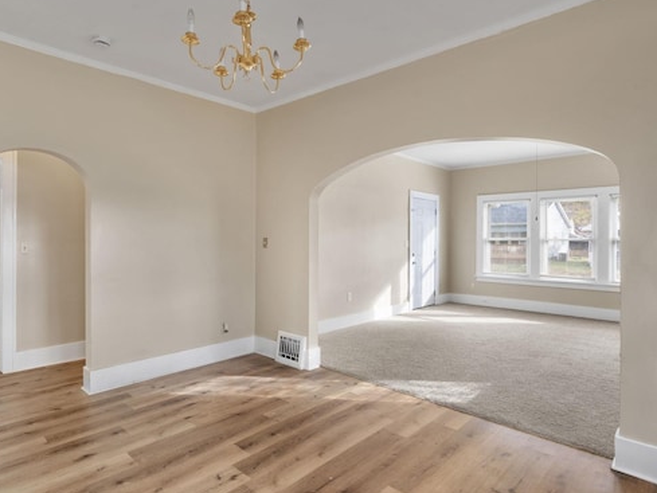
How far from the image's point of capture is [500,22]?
9.74ft

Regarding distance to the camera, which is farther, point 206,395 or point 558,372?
point 558,372

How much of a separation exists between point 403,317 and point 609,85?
4975 millimetres

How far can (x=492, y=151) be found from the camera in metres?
7.05

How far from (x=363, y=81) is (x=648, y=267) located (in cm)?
260

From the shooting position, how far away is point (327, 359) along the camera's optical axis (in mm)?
4583

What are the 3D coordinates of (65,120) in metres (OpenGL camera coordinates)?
(-2.23, 1.07, -3.21)

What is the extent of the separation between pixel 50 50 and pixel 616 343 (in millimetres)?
6968

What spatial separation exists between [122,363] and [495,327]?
17.1ft

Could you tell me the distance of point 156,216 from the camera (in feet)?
12.6

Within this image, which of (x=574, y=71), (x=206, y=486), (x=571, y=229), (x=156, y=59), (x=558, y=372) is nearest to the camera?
(x=206, y=486)

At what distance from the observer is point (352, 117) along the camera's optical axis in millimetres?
3900

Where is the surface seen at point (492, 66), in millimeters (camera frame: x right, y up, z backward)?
(1193, 1329, -3069)

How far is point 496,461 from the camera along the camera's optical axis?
268cm

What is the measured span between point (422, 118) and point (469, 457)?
2.52 metres

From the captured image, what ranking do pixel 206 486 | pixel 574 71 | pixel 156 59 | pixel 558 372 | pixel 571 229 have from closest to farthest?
pixel 206 486
pixel 574 71
pixel 156 59
pixel 558 372
pixel 571 229

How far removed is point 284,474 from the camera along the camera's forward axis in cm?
241

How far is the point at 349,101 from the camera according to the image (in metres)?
3.92

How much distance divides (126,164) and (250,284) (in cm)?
192

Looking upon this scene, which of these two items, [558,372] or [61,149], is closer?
[61,149]

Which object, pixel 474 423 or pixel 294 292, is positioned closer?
pixel 474 423

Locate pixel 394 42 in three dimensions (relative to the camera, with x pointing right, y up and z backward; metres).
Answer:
(0.51, 1.62, -3.22)

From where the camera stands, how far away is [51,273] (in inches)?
163
